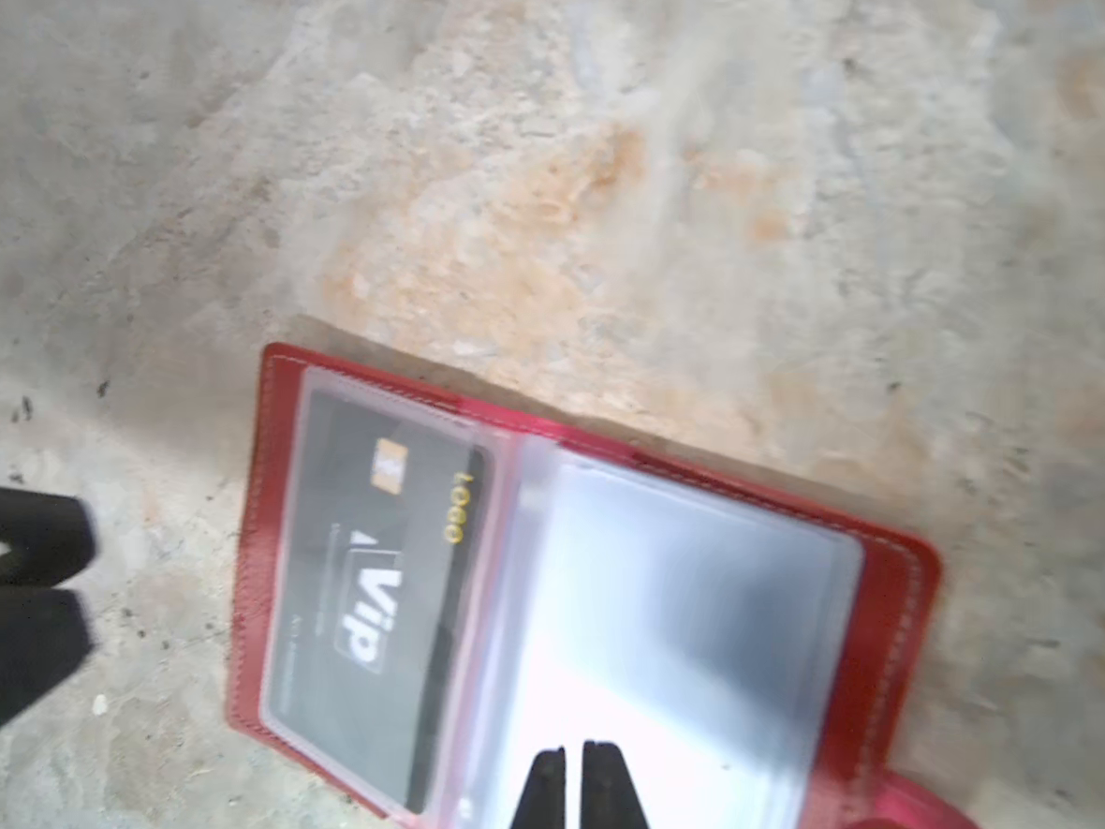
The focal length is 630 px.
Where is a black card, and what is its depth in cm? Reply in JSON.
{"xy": [390, 483], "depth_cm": 16.0}
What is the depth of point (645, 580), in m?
0.132
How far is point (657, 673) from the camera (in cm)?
13.2
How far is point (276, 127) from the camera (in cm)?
17.3
